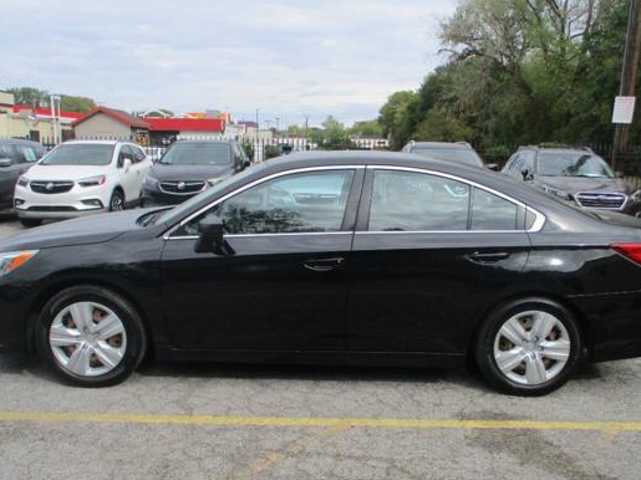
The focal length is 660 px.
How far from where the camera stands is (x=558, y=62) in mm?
40944

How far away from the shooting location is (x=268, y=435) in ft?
12.6

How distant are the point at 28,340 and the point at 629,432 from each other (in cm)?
400

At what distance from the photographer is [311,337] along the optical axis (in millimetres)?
4441

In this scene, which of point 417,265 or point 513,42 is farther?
point 513,42

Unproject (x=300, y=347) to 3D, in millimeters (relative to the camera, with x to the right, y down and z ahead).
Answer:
(-135, 734, 4467)

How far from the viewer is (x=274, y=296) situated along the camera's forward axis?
4.40 m

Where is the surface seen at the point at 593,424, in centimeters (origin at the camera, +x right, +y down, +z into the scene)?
(170, 115, 403)

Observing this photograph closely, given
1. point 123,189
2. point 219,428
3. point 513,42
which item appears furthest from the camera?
point 513,42

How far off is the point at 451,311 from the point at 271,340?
4.02 ft

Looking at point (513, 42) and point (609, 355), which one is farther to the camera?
point (513, 42)

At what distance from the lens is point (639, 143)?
111 feet

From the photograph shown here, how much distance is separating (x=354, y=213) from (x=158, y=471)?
2.05m

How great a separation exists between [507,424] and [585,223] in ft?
4.98

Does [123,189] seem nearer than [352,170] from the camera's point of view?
No

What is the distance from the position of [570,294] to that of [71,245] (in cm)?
340

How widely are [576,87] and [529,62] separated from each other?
7812mm

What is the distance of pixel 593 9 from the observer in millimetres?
42910

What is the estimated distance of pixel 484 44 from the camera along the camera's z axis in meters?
45.9

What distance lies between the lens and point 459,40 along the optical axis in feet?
155

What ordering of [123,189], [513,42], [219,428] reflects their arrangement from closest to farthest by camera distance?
[219,428]
[123,189]
[513,42]

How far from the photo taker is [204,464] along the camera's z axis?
11.5 feet

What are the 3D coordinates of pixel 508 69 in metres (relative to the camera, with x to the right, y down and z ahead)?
(13.14, -11.94, 46.08)
